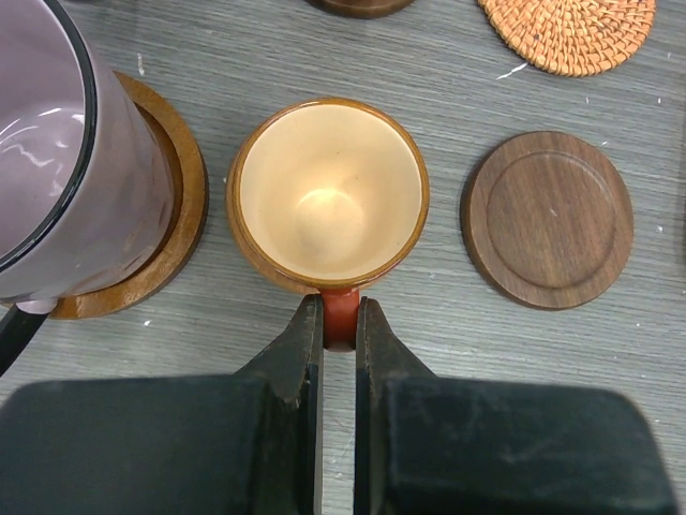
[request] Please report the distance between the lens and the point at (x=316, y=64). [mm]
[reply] It's about 204 mm away.
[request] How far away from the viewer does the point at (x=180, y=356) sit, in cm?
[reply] The point at (x=180, y=356) sits about 18.6 cm away.
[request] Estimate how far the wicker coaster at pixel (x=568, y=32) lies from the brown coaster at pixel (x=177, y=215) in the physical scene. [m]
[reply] I get 0.216 m.
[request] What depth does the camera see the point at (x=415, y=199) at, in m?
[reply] Roughly 0.137 m from the viewpoint.
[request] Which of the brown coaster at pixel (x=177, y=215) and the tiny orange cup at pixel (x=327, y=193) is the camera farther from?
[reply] Looks like the brown coaster.
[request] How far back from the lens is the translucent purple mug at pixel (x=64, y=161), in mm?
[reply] Maybe 173 mm.
